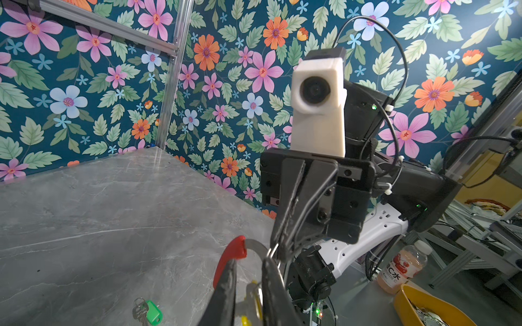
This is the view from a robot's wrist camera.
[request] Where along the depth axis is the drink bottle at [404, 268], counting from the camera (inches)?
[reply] Approximately 22.9 inches.
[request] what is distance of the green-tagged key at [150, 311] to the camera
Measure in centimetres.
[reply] Roughly 34.6 centimetres.
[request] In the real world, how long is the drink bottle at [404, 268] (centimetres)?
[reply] Around 19.8 centimetres, longest side.
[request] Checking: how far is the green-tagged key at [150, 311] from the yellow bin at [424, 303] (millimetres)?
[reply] approx 818 millimetres
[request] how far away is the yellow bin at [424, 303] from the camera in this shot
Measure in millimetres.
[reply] Roughly 595 millimetres from the viewpoint.
